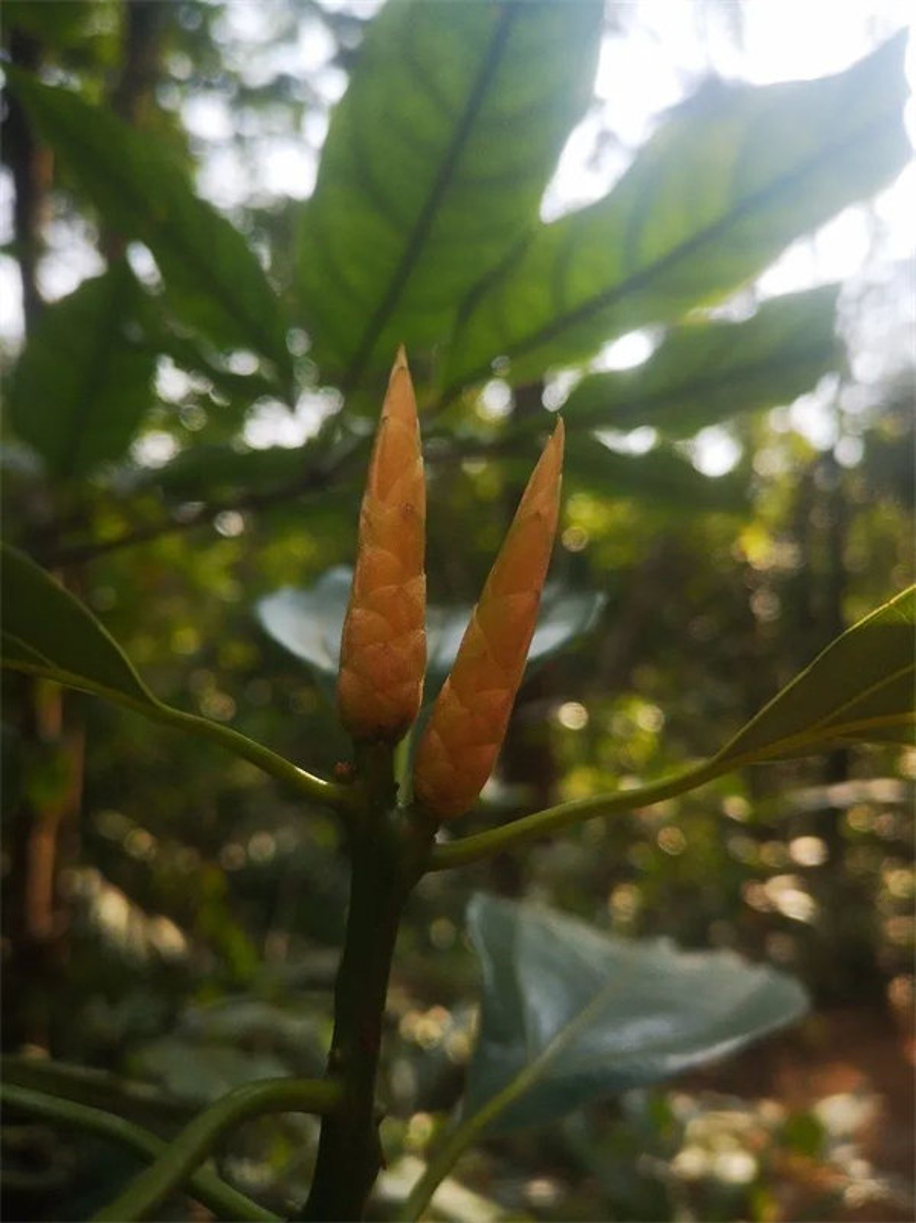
does the camera sit more than 0.77 m from the green leaf at (x=443, y=626)
Answer: No.
does the camera sit more than 0.32 m from the green stem at (x=367, y=984)
Answer: No.
does the camera sit more than 0.2 m from the spot at pixel (x=754, y=223)
Answer: Yes.
does the camera sit more than 0.18 m from the spot at pixel (x=582, y=51)
Answer: Yes.
does the camera sit more than 0.46 m from the spot at pixel (x=889, y=164)
Answer: No.
does the camera sit more than 0.1 m from the spot at pixel (x=95, y=342)
Answer: Yes.
Estimate the true distance between the green stem at (x=367, y=984) and the green leaf at (x=443, y=626). Give it in m.
Answer: 0.141 m.
